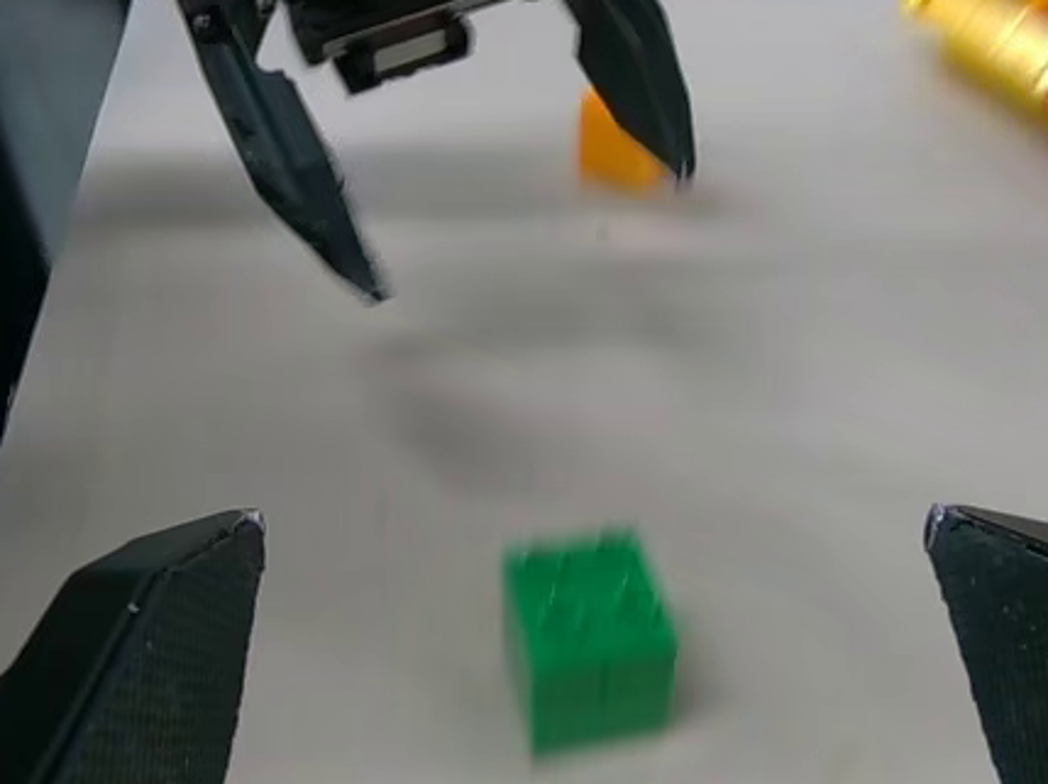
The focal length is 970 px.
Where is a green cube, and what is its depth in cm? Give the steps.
Position in the image: (592, 628)
Edge pixels: (569, 542), (611, 735)
Apparent size = sqrt((611 - 569)^2 + (735 - 542)^2) = 198 px
Actual size ≈ 4.2 cm
Distance = focal length * actual size / apparent size = 970 * 4.2 / 198 = 20.6 cm
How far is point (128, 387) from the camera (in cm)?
30.1
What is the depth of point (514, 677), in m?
0.214
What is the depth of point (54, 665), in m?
0.067
